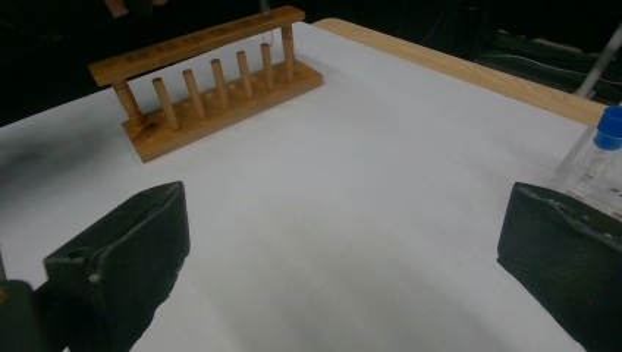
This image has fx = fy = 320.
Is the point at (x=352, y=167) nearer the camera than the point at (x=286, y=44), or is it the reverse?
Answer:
The point at (x=352, y=167).
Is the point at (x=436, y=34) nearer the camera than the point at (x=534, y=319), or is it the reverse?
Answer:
The point at (x=534, y=319).
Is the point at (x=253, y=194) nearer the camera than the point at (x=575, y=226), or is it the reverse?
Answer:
The point at (x=575, y=226).
